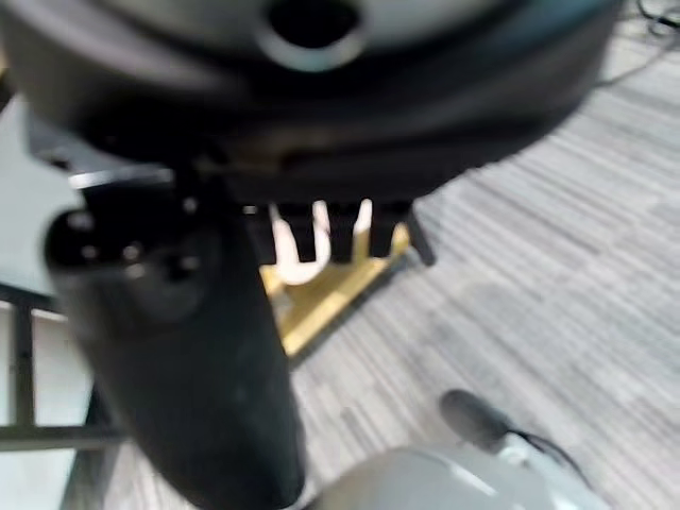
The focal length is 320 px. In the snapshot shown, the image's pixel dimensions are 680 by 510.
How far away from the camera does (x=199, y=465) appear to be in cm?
6.3

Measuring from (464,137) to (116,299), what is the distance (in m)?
0.056

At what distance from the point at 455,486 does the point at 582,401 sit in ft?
1.534

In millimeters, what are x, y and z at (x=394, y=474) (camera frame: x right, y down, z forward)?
(23, 86, 131)

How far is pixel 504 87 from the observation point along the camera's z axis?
0.144 feet

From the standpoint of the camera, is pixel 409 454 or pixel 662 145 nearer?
pixel 409 454

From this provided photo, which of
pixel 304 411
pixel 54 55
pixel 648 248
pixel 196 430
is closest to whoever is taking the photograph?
pixel 54 55

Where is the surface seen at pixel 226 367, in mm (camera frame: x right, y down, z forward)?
(-20, 18, 56)

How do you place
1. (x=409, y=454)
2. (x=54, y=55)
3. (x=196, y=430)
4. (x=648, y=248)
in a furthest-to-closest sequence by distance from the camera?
(x=648, y=248) → (x=409, y=454) → (x=196, y=430) → (x=54, y=55)

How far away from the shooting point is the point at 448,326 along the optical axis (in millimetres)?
593

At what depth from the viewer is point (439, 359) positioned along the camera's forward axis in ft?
1.906

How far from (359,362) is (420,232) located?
0.957 feet

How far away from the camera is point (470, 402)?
0.514 m

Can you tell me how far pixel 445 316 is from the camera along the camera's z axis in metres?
0.603

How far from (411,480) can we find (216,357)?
11.3 cm

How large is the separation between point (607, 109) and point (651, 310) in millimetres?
368

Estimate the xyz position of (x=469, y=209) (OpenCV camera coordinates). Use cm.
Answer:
(26.4, -11.1, 65.4)

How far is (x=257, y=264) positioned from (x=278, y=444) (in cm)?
3.9

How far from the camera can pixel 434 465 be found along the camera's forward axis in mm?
138

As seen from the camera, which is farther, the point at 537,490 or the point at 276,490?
the point at 537,490

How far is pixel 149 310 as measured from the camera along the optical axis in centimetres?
4.6

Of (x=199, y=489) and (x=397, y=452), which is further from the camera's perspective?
(x=397, y=452)

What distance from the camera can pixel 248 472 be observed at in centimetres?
6.7
